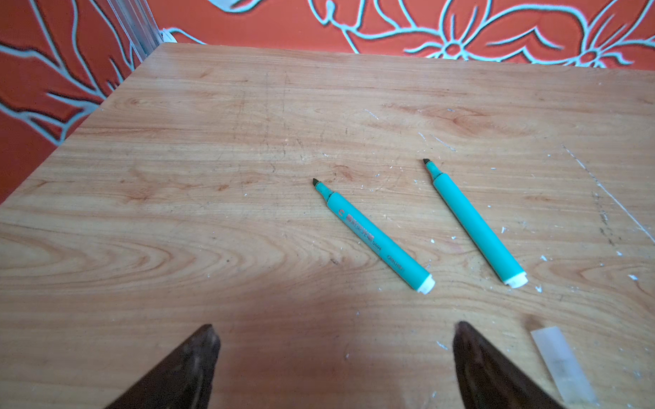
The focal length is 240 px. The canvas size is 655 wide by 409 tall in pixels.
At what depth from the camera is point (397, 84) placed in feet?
1.077

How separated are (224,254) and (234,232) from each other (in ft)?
0.059

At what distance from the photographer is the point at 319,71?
1.127 ft

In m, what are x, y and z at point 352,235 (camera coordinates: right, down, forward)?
(0.021, 0.023, 0.196)

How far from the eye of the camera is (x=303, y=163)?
0.241 m

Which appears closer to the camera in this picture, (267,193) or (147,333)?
(147,333)

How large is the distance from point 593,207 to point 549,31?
323 mm

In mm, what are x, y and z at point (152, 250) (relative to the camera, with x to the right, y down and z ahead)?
(-133, 33, 186)

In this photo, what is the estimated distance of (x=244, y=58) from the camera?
1.179 ft

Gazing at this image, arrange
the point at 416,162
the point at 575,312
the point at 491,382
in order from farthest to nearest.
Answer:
the point at 416,162 → the point at 575,312 → the point at 491,382

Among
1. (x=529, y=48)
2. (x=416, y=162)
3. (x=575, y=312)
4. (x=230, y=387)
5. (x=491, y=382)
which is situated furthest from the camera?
(x=529, y=48)

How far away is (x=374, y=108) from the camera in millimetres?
296

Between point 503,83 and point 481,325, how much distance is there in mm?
334

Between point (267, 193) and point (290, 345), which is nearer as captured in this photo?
point (290, 345)

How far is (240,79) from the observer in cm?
32.5

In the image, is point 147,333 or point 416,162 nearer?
point 147,333

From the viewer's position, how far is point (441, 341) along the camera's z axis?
0.154m

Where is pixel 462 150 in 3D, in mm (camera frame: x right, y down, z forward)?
(147, -55, 256)

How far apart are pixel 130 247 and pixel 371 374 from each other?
0.638ft

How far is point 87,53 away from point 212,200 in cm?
30.1

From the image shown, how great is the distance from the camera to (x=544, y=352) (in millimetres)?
147

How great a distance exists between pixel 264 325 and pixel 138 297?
0.089 meters

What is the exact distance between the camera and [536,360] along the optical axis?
148 mm
